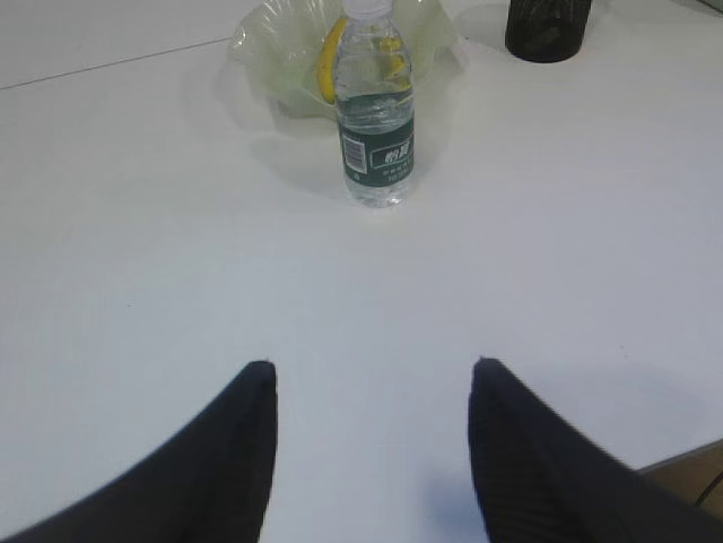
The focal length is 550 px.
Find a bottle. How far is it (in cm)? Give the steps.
Position in the image: (373, 67)
Endpoints: (335, 105), (413, 99)
Apparent size = √((413 − 335)² + (105 − 99)²) = 78 px
True size ≈ 5.7 cm
Depth = focal length × true size ÷ apparent size = 550 × 5.7 ÷ 78 = 40.2 cm
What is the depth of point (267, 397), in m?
0.110
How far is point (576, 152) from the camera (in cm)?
49.0
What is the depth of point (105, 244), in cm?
46.6
